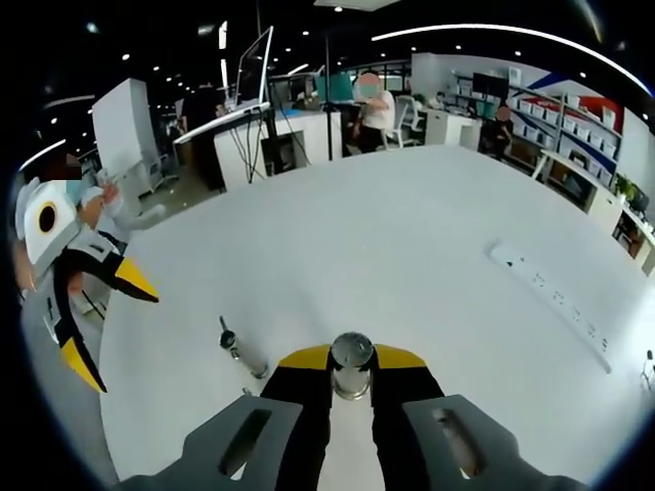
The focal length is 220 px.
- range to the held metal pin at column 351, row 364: 9 centimeters
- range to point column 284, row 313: 20 centimeters
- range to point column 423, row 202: 36 centimeters
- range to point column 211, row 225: 34 centimeters
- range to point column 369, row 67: 355 centimeters
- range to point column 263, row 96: 44 centimeters
